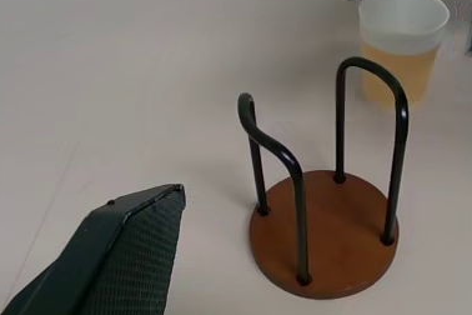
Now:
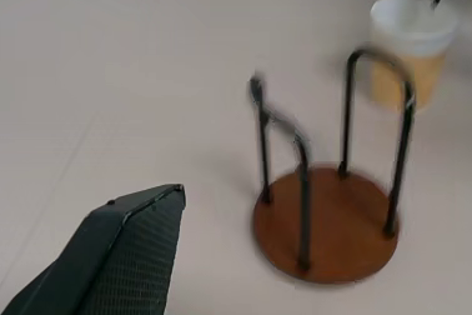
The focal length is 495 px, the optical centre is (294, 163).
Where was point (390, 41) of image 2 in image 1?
[380, 41]
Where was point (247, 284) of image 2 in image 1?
[247, 299]
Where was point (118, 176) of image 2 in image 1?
[111, 193]
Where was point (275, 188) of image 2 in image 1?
[270, 198]
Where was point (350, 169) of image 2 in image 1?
[347, 172]
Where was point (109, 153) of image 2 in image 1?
[101, 168]
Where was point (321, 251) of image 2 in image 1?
[320, 262]
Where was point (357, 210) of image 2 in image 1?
[354, 217]
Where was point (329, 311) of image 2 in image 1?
out of view
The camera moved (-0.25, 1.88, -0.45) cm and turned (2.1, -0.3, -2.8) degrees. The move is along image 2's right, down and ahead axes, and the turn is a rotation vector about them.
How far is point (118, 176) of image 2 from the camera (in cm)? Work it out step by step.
Match in image 1: (111, 193)
Lens distortion: small
Without the rotation = (111, 193) rotated by (-2.1, 0.3, 2.8) degrees = (112, 202)
Disparity in y = 202 − 176 = 26 px
Pixels from centre = 202 − 163 = 39 px
Depth = (focal length × move down − pixels from centre × move ahead) ÷ disparity = (495 × 1.88 − 39 × (-0.45)) ÷ 26 = (930.6 − (-17.55)) ÷ 26 = 948.15 ÷ 26 = 36.5 cm
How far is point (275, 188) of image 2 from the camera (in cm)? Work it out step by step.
Match in image 1: (270, 198)
Lens distortion: small
Without the rotation = (270, 198) rotated by (-2.1, 0.3, 2.8) degrees = (270, 215)
Disparity in y = 215 − 188 = 27 px
Pixels from centre = 215 − 163 = 52 px
Depth = (focal length × move down − pixels from centre × move ahead) ÷ disparity = (495 × 1.88 − 52 × (-0.45)) ÷ 27 = (930.6 − (-23.4)) ÷ 27 = 954 ÷ 27 = 35.3 cm
